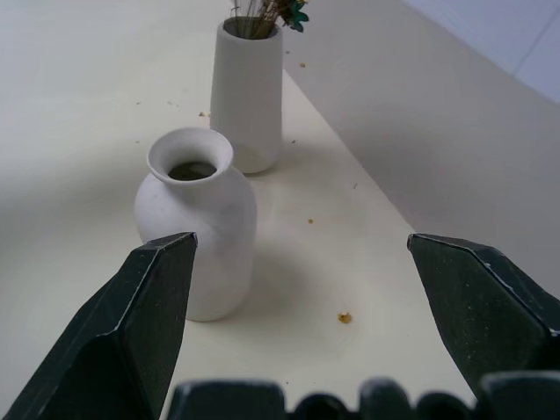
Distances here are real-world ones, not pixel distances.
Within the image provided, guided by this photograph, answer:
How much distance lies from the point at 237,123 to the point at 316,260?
127 mm

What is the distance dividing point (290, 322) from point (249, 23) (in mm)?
223

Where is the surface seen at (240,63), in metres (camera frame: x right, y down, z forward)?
(-0.029, -0.106, 0.251)

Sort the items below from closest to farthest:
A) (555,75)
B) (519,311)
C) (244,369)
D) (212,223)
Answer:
(519,311) < (212,223) < (244,369) < (555,75)

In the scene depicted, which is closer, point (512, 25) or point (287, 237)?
point (287, 237)

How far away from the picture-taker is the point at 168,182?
166 mm

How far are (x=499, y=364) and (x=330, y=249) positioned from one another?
22.4cm

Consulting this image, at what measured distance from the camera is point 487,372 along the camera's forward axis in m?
0.070

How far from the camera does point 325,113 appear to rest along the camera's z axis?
0.408 meters

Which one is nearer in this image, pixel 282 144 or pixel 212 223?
pixel 212 223

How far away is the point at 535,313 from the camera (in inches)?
2.39

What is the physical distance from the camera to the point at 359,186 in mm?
342

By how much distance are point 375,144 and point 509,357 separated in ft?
1.116

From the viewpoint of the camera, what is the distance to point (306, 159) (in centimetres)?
35.6

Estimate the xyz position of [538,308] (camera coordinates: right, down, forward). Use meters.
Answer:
(0.046, 0.018, 0.061)

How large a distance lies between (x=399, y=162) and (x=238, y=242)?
23.9 cm

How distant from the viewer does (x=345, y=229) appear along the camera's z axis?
30.7 cm

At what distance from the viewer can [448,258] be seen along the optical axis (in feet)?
0.277

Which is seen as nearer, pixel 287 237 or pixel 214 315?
pixel 214 315

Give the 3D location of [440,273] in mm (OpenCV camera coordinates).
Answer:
(41, 16, 88)

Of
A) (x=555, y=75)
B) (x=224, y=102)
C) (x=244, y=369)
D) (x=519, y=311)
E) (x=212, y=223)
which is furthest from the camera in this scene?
(x=555, y=75)

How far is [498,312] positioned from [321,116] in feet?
1.180

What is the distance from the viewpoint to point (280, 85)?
0.286m
